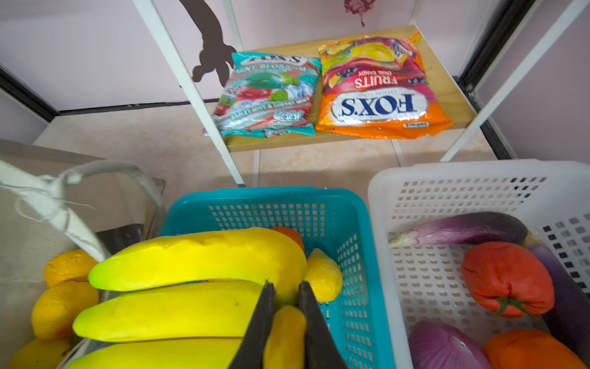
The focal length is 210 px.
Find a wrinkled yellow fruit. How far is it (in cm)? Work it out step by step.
Location: (70, 265)
Opposite edges: (67, 252), (72, 280)
Span in pixels = √((72 - 67)² + (280 - 252)²) = 28 px
Real span ≈ 4.2 cm
Depth = focal length · real span / span in pixels = 210 · 4.2 / 28 = 31.5 cm
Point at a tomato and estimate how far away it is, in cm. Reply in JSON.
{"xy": [507, 279], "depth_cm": 21.9}
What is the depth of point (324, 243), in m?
0.328
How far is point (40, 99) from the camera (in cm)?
62.4
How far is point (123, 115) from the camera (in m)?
0.584
